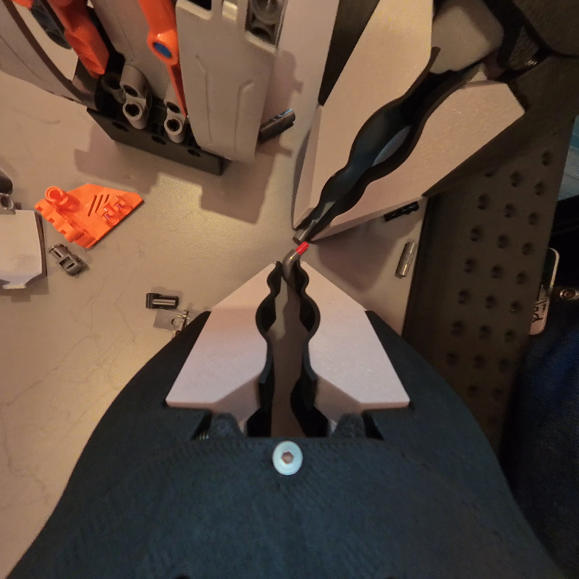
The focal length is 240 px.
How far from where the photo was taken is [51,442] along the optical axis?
13.2 cm

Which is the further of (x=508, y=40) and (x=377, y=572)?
(x=508, y=40)

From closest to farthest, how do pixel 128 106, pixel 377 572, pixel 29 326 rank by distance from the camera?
pixel 377 572, pixel 128 106, pixel 29 326

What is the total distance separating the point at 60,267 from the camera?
122mm

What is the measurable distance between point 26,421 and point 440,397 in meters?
0.195

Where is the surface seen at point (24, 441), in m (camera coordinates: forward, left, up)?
(0.129, 0.141, -0.081)

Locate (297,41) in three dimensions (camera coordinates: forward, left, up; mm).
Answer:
(146, -5, 149)

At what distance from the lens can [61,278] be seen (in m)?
0.128

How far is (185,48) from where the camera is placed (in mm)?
63

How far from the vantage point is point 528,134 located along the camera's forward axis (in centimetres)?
9.1

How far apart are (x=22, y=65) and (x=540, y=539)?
34.9 cm

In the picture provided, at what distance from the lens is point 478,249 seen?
0.541ft

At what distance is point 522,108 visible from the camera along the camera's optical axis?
87 mm

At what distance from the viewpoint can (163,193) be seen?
0.136 metres

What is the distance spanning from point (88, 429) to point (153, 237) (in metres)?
0.113

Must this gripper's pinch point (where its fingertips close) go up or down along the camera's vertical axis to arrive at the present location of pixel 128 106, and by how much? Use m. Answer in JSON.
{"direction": "up", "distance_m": 0.062}

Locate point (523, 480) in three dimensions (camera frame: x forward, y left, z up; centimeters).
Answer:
(17.0, -16.4, -13.4)

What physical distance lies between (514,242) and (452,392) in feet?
0.546

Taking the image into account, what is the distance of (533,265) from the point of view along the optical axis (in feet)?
0.578

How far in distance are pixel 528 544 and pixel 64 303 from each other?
18.6cm

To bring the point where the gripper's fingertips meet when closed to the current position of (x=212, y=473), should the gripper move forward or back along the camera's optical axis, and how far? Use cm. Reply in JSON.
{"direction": "back", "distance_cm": 10.5}

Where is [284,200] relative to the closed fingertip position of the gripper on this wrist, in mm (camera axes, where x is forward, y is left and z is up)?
(0, 3, 40)

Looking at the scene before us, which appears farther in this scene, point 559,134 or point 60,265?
point 559,134

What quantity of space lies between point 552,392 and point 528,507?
0.080 m

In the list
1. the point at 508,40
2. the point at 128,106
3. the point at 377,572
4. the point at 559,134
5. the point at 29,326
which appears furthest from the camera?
the point at 559,134

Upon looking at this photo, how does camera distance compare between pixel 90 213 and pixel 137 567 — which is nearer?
pixel 137 567

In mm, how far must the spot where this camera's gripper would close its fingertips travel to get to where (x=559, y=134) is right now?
214
